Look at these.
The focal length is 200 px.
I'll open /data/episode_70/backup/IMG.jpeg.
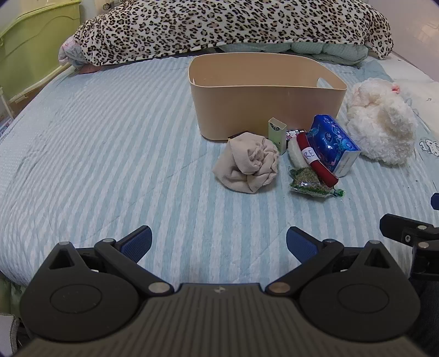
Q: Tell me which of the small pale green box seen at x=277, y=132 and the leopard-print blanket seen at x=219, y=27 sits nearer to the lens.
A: The small pale green box
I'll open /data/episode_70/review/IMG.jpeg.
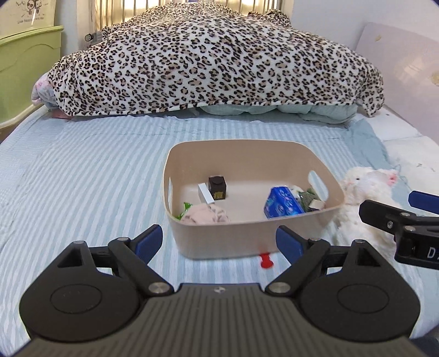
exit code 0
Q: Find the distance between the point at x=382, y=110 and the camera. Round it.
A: 30 inches
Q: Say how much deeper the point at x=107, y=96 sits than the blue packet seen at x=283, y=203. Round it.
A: 11 inches
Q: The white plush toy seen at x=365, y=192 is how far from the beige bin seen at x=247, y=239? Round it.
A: 10 inches
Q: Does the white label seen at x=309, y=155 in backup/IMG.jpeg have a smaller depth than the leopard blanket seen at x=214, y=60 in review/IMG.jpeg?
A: Yes
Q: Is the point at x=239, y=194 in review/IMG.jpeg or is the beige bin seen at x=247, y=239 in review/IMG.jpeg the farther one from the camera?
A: The point at x=239, y=194 in review/IMG.jpeg
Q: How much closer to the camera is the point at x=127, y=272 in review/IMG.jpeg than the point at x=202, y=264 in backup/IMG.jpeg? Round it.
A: 6 inches
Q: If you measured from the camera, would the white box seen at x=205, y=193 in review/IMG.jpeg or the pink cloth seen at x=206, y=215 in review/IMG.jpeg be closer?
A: The pink cloth
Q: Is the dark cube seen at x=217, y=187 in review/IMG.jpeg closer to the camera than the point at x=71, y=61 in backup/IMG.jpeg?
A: Yes
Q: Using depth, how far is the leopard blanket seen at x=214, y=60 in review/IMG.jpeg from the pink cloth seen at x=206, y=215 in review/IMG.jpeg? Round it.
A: 20 inches
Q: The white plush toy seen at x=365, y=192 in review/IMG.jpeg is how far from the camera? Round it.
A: 13 inches
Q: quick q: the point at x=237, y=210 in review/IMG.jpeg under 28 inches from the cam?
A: Yes
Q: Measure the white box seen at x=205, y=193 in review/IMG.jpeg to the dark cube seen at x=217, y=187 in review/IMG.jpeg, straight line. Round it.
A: 1 inch
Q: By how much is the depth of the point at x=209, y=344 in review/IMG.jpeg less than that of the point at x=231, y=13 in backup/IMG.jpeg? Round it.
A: 20 inches
